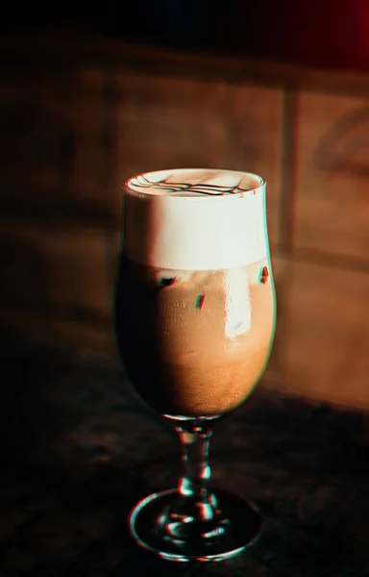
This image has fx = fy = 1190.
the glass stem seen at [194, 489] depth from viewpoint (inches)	24.8
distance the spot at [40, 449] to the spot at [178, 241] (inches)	6.9
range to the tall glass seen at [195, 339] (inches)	22.8
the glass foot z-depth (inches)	23.4
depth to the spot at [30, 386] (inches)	29.7
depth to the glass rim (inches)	22.8
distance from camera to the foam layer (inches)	22.3
